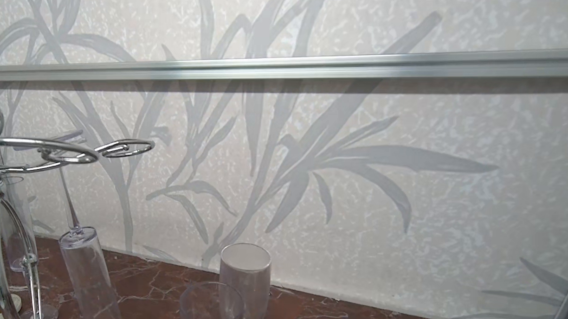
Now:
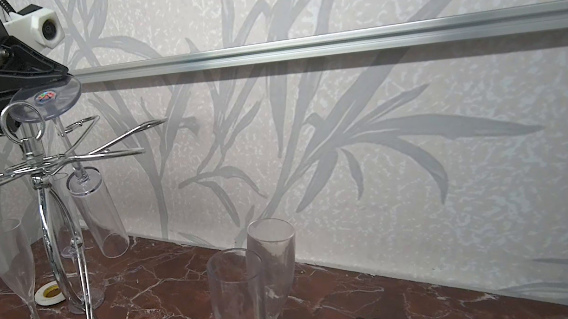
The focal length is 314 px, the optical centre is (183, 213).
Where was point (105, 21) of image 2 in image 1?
[76, 16]
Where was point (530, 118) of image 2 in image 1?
[486, 157]
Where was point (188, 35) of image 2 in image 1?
[165, 42]
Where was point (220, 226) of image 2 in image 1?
[187, 242]
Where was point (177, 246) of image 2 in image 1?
[142, 261]
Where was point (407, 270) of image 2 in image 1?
[369, 296]
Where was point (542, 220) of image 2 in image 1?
[492, 254]
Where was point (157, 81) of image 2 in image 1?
[129, 86]
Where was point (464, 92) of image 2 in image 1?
[430, 127]
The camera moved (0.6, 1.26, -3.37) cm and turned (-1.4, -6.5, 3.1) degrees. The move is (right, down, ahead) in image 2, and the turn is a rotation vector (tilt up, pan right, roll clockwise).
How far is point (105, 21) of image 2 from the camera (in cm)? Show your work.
Same point in image 1: (76, 16)
Lens distortion: small, but non-square pixels can throw off triangulation
Depth by eye ~ 68.6 cm
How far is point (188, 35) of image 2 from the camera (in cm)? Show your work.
Same point in image 1: (165, 42)
Lens distortion: small, but non-square pixels can throw off triangulation
Depth by eye ~ 61.9 cm
